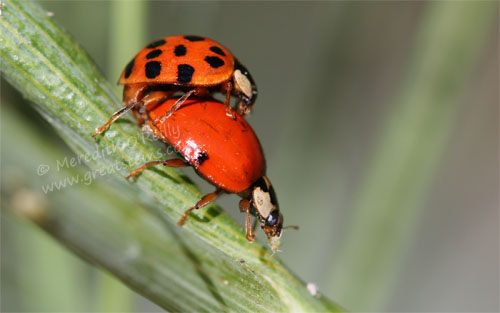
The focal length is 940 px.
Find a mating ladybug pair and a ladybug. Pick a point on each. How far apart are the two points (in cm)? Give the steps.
Mating ladybug pair: at (203, 122), depth ≈ 4.2 cm
Ladybug: at (183, 75), depth ≈ 4.3 cm
Difference in the image plane ≈ 0.2 cm
Depth difference = 4.3 - 4.2 = 0.1 cm
Straight-line distance = √(difference in the image plane² + depth difference²) = √(0.2² + 0.1²) = 0.2 cm
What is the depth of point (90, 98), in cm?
3.5
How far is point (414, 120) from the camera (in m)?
0.05
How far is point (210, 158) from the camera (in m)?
0.04
